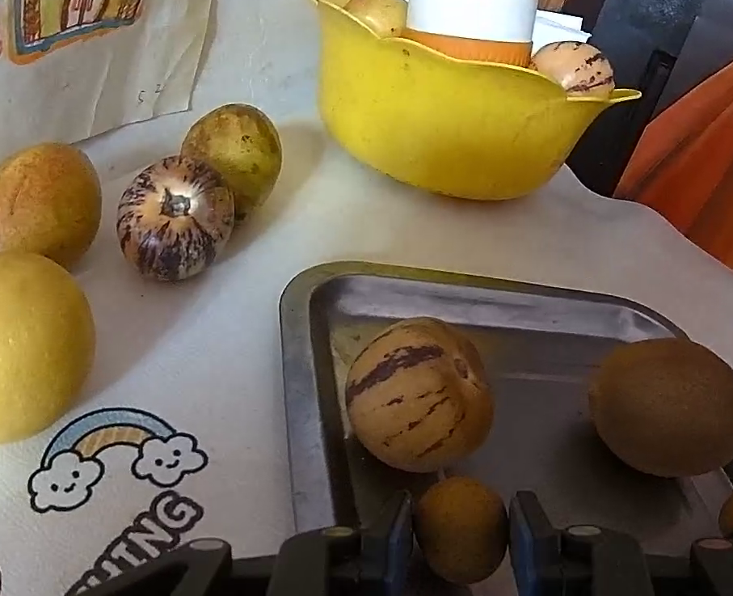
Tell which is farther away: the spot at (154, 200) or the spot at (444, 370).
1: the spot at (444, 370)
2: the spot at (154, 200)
2: the spot at (154, 200)
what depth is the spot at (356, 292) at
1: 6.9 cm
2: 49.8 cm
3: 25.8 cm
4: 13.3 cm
3: 25.8 cm
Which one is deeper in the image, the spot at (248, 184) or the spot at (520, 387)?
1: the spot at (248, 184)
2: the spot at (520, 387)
1: the spot at (248, 184)
